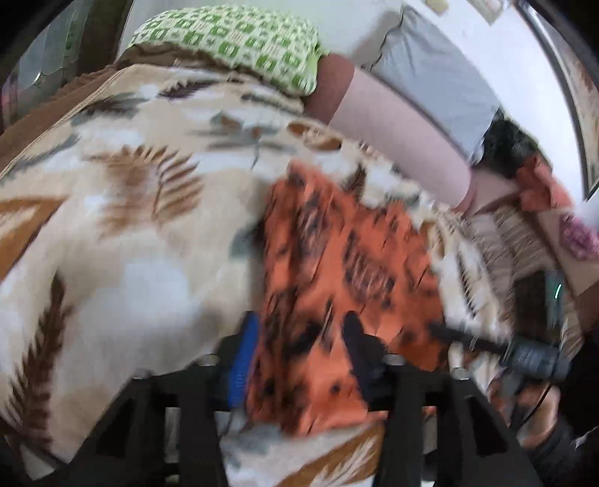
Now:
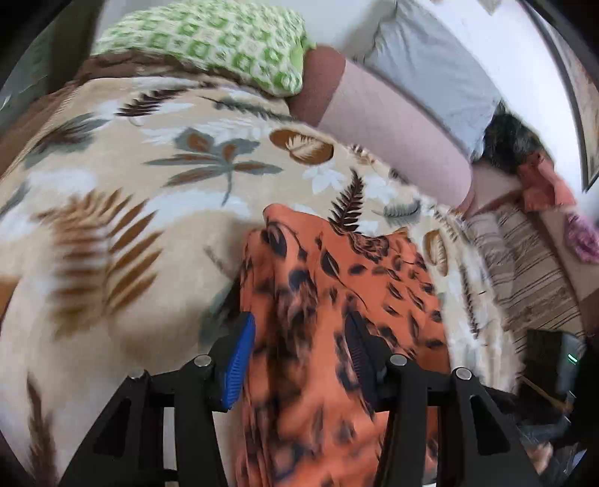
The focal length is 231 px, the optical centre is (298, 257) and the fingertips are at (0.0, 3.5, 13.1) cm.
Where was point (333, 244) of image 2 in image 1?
[341, 198]
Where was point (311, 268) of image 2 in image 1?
[323, 205]
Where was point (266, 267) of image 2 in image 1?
[289, 200]
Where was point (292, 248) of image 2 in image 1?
[309, 186]
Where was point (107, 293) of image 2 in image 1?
[155, 211]
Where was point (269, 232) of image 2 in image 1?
[291, 179]
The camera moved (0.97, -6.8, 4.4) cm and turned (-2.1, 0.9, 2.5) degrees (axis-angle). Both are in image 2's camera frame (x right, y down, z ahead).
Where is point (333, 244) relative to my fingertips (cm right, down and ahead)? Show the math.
Same point in image 1: (341, 198)
Lens distortion: small
Without the rotation = (341, 198) rotated by (2.1, -0.9, -2.5) degrees = (335, 187)
Parallax in y = 187 − 244 = -57 px
Pixels from centre = 187 − 257 = -70 px
Depth = (focal length × move down − pixels from centre × move ahead) / parallax = (231 × (-6.8) − (-70) × 4.4) / (-57) = (-1570.8 − (-308)) / (-57) = -1262.8 / (-57) = 22.2 cm
Right of the camera = (x − centre x) × depth / focal length = (333 − 298) × 22.2 / 231 = 3.4 cm
Down from the camera = (y − centre y) × depth / focal length = (244 − 257) × 22.2 / 231 = -1.2 cm
Offset = (right, down, depth) − fingertips = (3.4, -1.2, 22.2) − (0.0, 3.5, 13.1) = (3.4, -4.7, 9.1) cm
Between the fingers? no
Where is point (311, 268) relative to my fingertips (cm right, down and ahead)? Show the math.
Same point in image 1: (323, 205)
Lens distortion: small
Without the rotation = (323, 205) rotated by (2.1, -0.9, -2.5) degrees = (317, 195)
Parallax in y = 195 − 268 = -73 px
Pixels from centre = 195 − 257 = -62 px
Depth = (focal length × move down − pixels from centre × move ahead) / parallax = (231 × (-6.8) − (-62) × 4.4) / (-73) = (-1570.8 − (-272.8)) / (-73) = -1298 / (-73) = 17.8 cm
Right of the camera = (x − centre x) × depth / focal length = (311 − 298) × 17.8 / 231 = 1.0 cm
Down from the camera = (y − centre y) × depth / focal length = (268 − 257) × 17.8 / 231 = 0.8 cm
Offset = (right, down, depth) − fingertips = (1.0, 0.8, 17.8) − (0.0, 3.5, 13.1) = (1.0, -2.7, 4.7) cm
Between the fingers? no
